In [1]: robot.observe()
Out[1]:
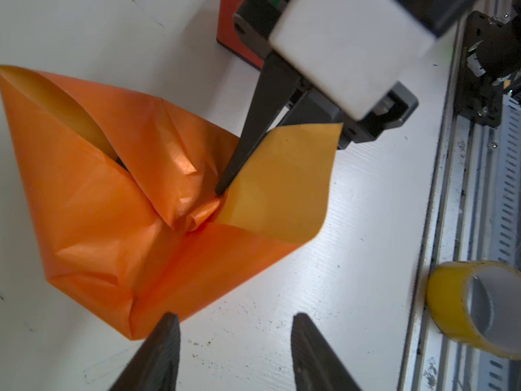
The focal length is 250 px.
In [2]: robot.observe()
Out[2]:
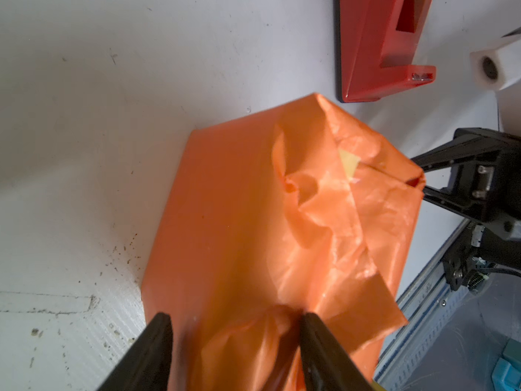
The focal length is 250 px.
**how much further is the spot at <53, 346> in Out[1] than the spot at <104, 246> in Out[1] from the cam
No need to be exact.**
101 millimetres

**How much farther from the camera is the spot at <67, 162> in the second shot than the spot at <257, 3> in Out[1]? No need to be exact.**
21 millimetres

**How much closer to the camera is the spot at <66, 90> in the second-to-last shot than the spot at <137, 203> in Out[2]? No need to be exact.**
80 millimetres

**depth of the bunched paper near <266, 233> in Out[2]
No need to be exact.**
82 millimetres

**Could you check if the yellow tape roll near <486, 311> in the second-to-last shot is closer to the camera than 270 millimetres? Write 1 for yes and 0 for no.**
0

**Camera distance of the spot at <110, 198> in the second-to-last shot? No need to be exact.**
122 millimetres

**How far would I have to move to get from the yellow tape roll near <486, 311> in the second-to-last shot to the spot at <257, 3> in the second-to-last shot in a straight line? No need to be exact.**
425 millimetres

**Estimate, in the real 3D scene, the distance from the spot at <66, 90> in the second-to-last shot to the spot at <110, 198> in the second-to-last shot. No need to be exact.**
50 millimetres

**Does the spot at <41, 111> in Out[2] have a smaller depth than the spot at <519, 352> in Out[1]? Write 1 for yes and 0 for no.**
1

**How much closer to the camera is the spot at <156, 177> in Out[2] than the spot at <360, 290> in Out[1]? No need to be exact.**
138 millimetres

